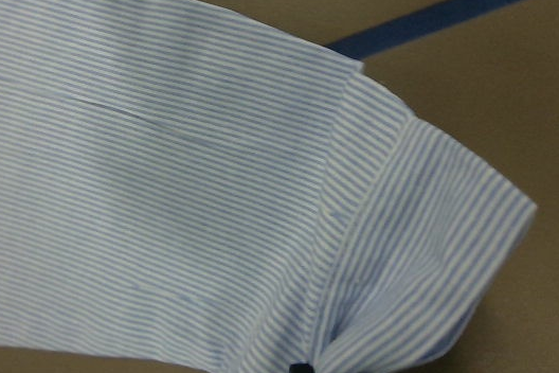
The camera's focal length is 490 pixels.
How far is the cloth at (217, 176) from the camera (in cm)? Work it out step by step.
Physical span ~ 14.3 cm
Edge pixels: (187, 365), (244, 17)
Span in pixels = sqrt((244 - 187)**2 + (365 - 17)**2) = 353 px
Distance from the camera = focal length * physical span / span in pixels = 490 * 14.3 / 353 = 19.8 cm
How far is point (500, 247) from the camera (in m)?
0.149
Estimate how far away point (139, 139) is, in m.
0.202
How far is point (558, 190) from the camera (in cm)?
18.1
